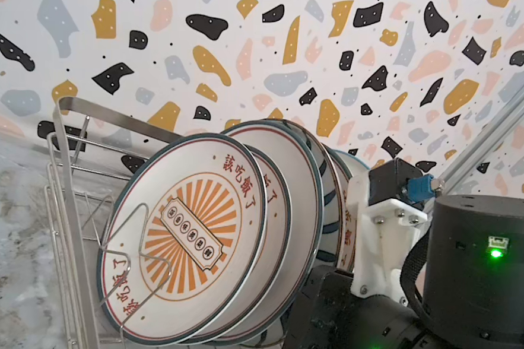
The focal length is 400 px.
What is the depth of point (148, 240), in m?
0.367
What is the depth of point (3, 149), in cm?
43.0
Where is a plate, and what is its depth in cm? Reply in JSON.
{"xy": [183, 241], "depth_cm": 34.8}
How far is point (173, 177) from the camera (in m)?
0.377
